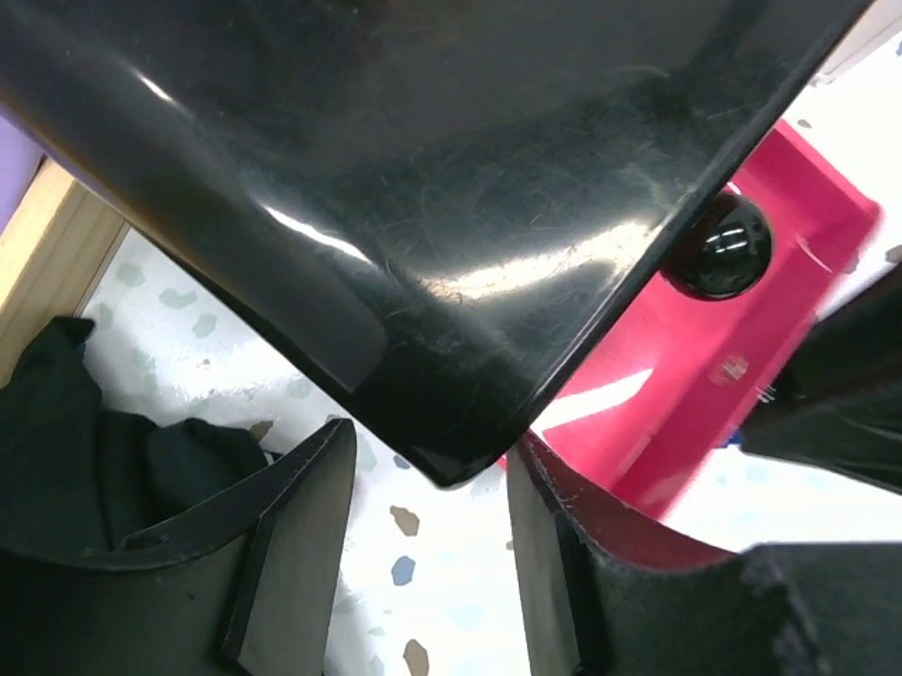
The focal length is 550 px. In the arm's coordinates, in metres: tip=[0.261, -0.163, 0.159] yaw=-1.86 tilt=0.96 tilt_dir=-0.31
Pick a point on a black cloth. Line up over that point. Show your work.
Black cloth: pixel (92, 475)
Going straight down, the gripper lands at: (429, 433)
Gap right in the image: about -0.138 m
Gap up in the image: about -0.021 m
Image right, in the arm's axes = (cos(yaw), sin(yaw)) = (cos(-1.86), sin(-1.86)) = (-0.285, -0.958)
Image up, in the arm's axes = (-sin(yaw), cos(yaw)) = (0.958, -0.285)
Move = gap right * image right + gap up * image up = -0.138 * (-0.285, -0.958) + (-0.021) * (0.958, -0.285) = (0.019, 0.138) m
New position = tip + move = (0.261, -0.163) + (0.019, 0.138) = (0.280, -0.025) m
Length of the move = sqrt(0.019^2 + 0.138^2) = 0.139 m
Lined up before the move (within 0.02 m)? 0.139 >= 0.02, so no
